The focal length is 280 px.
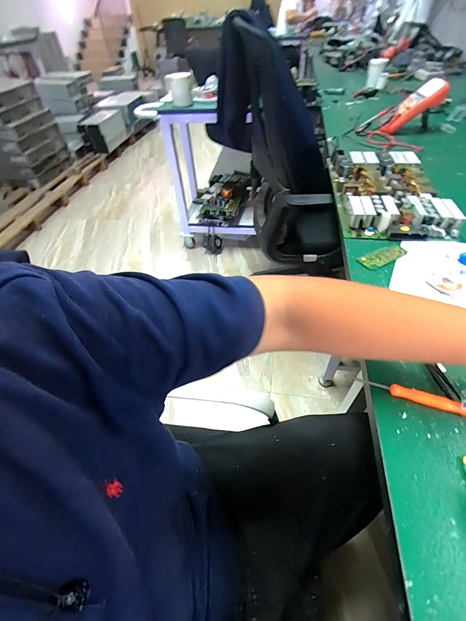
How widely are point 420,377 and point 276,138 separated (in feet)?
3.45

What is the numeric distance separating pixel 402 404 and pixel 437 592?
0.488ft

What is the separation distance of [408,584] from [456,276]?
41.1 centimetres

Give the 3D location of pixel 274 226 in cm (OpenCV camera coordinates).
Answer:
(14.8, -29.8, 100.2)

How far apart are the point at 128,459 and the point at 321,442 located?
0.36 metres

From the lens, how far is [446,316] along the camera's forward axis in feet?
0.83

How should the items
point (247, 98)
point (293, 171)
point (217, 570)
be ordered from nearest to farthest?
point (217, 570) < point (247, 98) < point (293, 171)

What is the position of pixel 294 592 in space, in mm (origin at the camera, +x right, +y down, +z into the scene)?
(82, 377, 377)

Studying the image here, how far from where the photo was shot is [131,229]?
7.378 feet

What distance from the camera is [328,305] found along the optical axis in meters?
0.26

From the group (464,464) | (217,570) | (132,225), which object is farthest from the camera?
(132,225)

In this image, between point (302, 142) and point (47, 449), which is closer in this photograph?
point (47, 449)

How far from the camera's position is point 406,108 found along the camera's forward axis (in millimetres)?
865

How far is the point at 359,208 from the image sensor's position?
0.54 metres

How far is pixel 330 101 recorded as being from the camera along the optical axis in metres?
1.27

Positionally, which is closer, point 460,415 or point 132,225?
point 460,415

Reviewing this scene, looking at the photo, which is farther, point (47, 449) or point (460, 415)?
point (460, 415)

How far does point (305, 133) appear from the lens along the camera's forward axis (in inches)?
42.30

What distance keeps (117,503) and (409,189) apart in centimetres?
72.7

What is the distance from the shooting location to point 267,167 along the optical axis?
121.8 cm

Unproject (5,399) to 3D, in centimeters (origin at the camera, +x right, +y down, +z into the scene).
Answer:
(-12.3, 4.8, 15.2)

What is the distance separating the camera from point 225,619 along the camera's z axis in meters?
0.32

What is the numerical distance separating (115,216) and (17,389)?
2.47 metres
